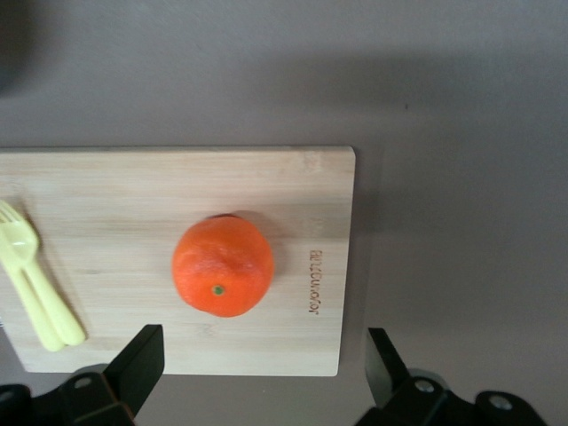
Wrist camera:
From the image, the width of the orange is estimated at 71 mm.
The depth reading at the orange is 228 mm.
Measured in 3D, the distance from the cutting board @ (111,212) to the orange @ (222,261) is 113 mm.
